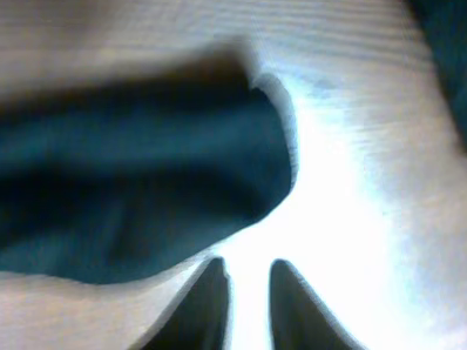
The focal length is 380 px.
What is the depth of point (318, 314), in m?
0.064
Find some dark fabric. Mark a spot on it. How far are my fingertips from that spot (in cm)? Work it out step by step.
Where the fingertips would meet: pixel (246, 277), depth ~ 9.5 cm
Dark fabric: pixel (82, 190), depth ~ 13.5 cm
Ahead = object depth - fingertip depth = 13.5 - 9.5 = 4.0 cm
Right of the fingertips ~ -5.8 cm
Down from the fingertips ~ -1.6 cm
Straight-line distance = sqrt(ahead**2 + right**2 + down**2) = sqrt(4.0**2 + (-5.8)**2 + (-1.6)**2) = 7.2 cm
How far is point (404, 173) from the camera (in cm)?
19.8
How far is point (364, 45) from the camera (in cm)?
15.6
